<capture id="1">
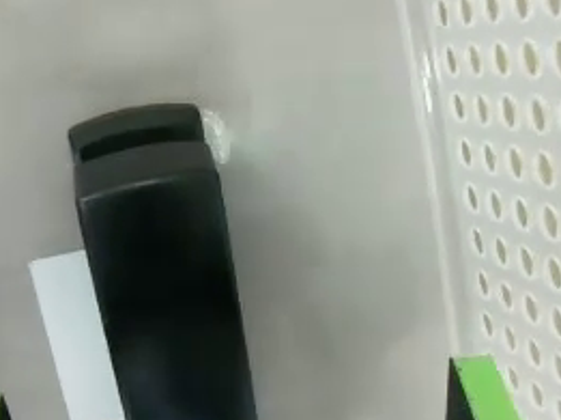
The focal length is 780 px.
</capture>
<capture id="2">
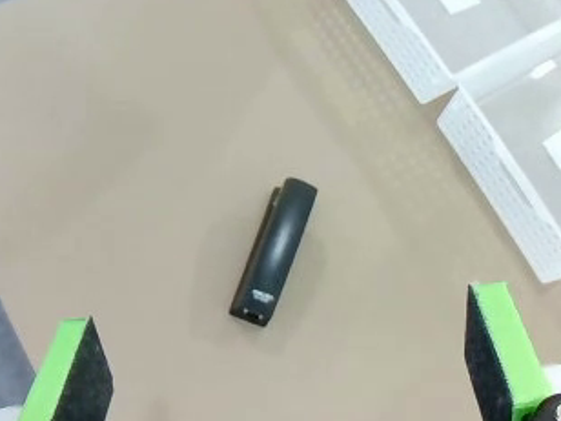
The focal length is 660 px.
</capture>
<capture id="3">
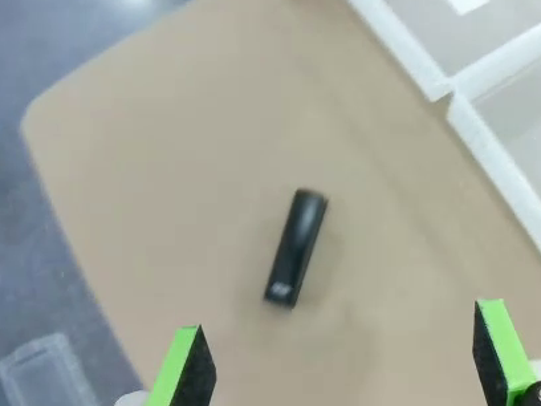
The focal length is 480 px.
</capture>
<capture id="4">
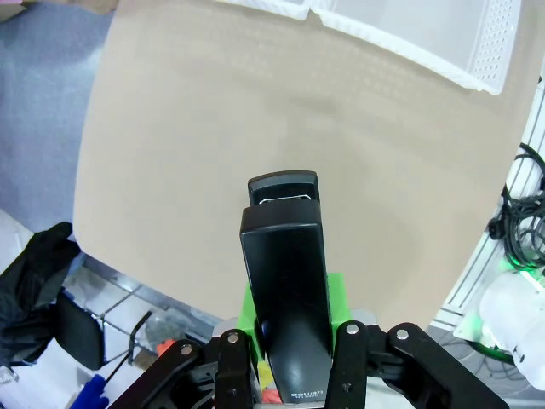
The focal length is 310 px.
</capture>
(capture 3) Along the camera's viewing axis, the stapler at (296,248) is 0.45 metres out.
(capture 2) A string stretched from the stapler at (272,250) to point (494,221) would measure 0.24 metres.
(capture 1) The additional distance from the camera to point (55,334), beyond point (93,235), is 0.05 metres.
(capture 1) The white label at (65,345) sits 0.20 metres from the camera.
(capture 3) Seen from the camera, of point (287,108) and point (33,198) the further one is point (33,198).
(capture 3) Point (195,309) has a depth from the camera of 0.49 metres.
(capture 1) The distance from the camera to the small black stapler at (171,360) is 0.16 metres.
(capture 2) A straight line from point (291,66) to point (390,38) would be 0.10 metres long.
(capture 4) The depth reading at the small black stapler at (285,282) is 0.11 metres.
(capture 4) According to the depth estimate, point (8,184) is 1.61 metres from the camera.
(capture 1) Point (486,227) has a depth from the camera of 0.20 metres.
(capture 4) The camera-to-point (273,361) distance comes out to 0.12 metres.
